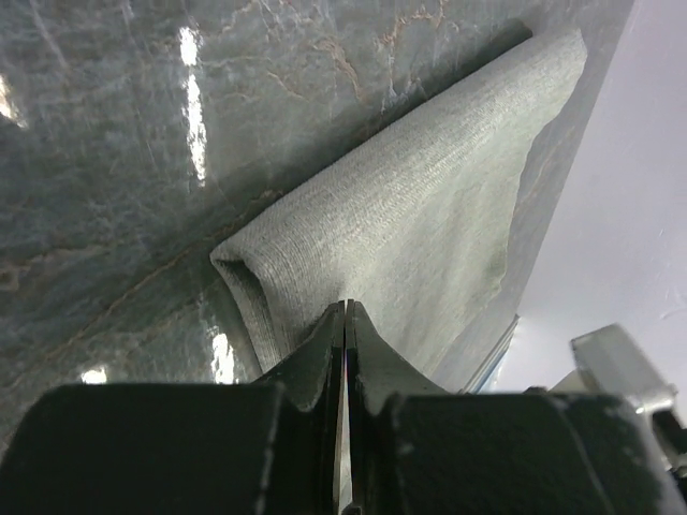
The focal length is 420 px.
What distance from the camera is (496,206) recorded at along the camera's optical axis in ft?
0.980

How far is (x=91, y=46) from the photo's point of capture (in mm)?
75

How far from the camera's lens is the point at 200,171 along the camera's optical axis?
10.4cm

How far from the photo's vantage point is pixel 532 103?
21.4 centimetres

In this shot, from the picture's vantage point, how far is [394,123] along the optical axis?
159mm

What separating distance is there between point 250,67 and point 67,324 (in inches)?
2.91

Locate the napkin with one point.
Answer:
[429, 205]

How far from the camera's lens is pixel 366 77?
0.142 m

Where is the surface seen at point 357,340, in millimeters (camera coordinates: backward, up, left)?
(-107, -21, -2)

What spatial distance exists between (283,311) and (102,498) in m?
0.090

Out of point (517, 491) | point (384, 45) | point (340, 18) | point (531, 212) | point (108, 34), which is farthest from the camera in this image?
point (531, 212)

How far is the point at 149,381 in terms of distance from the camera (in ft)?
0.387

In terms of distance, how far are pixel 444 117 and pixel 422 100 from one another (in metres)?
0.018

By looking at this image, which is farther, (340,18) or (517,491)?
(340,18)

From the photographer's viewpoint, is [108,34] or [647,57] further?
[647,57]

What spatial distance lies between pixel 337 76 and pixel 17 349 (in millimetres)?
109

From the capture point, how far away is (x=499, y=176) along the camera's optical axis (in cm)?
27.3

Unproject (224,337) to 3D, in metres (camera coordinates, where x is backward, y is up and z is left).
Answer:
(-0.136, -0.025, 0.041)
